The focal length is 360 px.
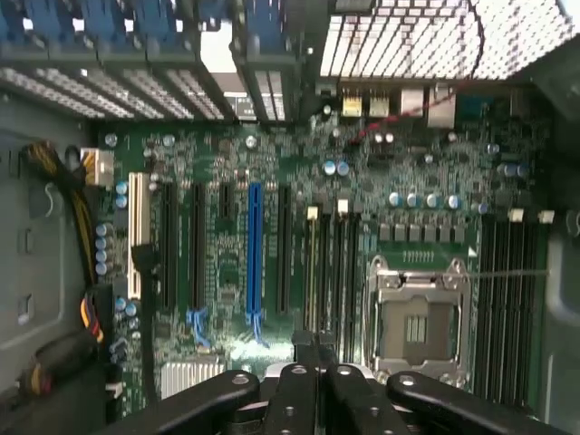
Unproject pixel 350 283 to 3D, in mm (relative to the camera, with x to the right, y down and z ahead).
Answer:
(43, 43, 253)

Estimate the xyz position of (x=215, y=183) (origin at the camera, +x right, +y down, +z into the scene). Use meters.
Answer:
(-0.053, -0.027, 0.255)

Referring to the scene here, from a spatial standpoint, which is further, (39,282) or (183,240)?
(183,240)

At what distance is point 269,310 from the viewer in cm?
25.8

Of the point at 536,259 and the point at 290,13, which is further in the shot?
the point at 536,259

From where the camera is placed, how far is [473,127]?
250 mm

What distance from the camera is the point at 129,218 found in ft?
0.79

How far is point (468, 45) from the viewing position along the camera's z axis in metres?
0.17

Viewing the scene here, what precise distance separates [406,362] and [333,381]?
0.593ft

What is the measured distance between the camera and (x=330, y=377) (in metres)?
0.10

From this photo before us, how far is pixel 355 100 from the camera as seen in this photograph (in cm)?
23.6

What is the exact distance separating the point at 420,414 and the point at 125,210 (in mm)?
228

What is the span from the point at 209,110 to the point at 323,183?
0.09m

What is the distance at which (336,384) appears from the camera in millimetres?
95

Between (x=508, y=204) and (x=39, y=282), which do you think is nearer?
(x=39, y=282)

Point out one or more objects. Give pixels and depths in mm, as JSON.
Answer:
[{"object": "processor socket", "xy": [417, 313], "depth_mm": 253}]

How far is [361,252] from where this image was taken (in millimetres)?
254

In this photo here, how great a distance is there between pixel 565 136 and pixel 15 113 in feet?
1.10
